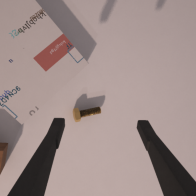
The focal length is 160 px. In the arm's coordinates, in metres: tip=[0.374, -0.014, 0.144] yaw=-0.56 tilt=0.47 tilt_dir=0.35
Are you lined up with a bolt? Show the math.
Bolt: at (85, 113)
Going straight down, the gripper lands at: (79, 111)
Offset right in the picture ≈ 0.009 m
Offset up in the picture ≈ -0.003 m
Picture right, in the arm's axes = (cos(yaw), sin(yaw)) = (cos(-0.56), sin(-0.56)) = (0.847, -0.531)
Picture up, in the arm's axes = (-sin(yaw), cos(yaw)) = (0.531, 0.847)
Move = offset right × picture right + offset up × picture up = 0.009 × (0.847, -0.531) + (-0.003) × (0.531, 0.847) = (0.006, -0.007) m
Goal = tip + move = (0.374, -0.014) + (0.006, -0.007) = (0.380, -0.021) m
Distance to move = √(0.006² + (-0.007)²) = 0.009 m
Lined up (within 0.02 m)? 0.009 < 0.02, so yes
